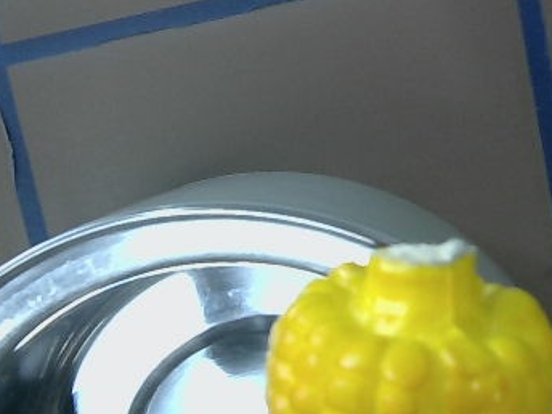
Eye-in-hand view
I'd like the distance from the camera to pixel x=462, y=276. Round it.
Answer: 11 cm
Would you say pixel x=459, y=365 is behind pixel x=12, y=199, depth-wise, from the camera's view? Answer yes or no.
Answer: no
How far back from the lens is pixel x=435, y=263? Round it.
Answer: 11 cm
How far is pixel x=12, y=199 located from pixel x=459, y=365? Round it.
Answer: 30 cm
